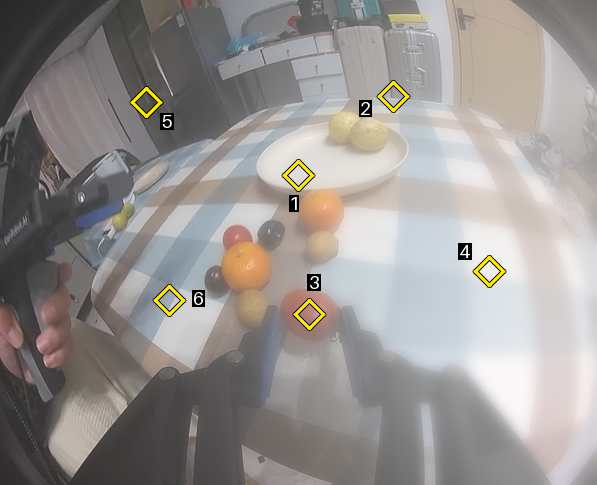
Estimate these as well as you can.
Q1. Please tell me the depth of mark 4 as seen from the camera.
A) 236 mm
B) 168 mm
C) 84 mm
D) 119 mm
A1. B) 168 mm

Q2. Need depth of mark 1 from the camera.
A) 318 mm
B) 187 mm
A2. A) 318 mm

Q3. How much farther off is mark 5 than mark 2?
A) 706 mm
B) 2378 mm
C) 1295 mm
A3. A) 706 mm

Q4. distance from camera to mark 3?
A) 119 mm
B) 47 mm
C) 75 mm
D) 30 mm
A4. A) 119 mm

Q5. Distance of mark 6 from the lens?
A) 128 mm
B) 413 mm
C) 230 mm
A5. C) 230 mm

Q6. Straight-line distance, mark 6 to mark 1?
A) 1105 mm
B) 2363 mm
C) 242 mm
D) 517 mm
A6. C) 242 mm

